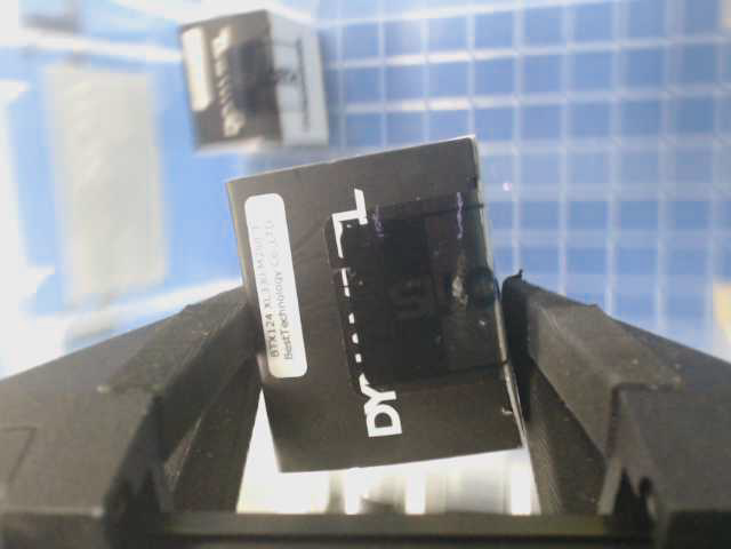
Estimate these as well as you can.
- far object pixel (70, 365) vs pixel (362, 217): pixel (362, 217)
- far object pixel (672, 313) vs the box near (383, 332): pixel (672, 313)
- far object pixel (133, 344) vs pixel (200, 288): pixel (200, 288)
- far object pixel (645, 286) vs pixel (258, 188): pixel (645, 286)
